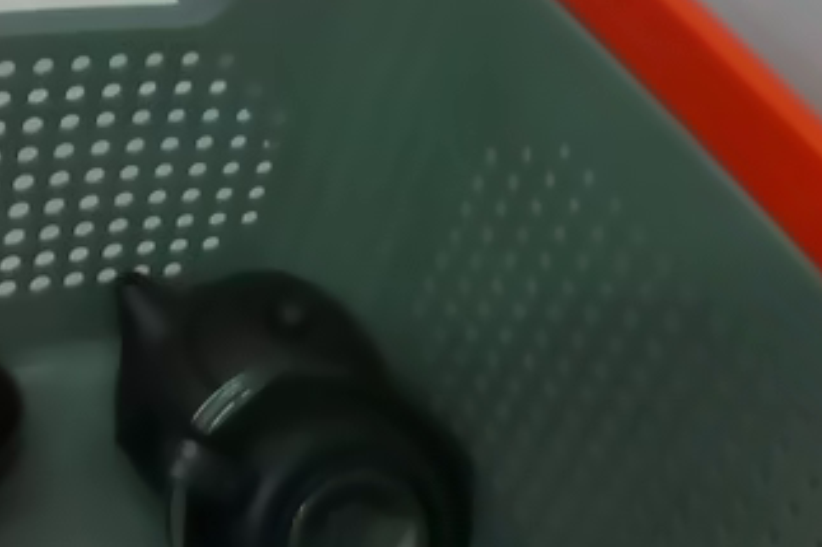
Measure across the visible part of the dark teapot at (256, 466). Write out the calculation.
Real span ≈ 6.8 cm
Opposite edges: (169, 511), (403, 392)
Span in pixels = √((403 − 169)² + (511 − 392)²) = 263 px
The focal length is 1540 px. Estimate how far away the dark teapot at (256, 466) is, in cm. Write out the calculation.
Distance from the camera = focal length × real span ÷ span in pixels = 1540 × 6.8 ÷ 263 = 39.8 cm
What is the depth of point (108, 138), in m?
0.418
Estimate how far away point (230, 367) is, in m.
0.414
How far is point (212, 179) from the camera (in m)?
0.443
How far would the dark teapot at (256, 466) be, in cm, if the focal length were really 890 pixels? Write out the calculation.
Distance from the camera = focal length × real span ÷ span in pixels = 890 × 6.8 ÷ 263 = 23.0 cm
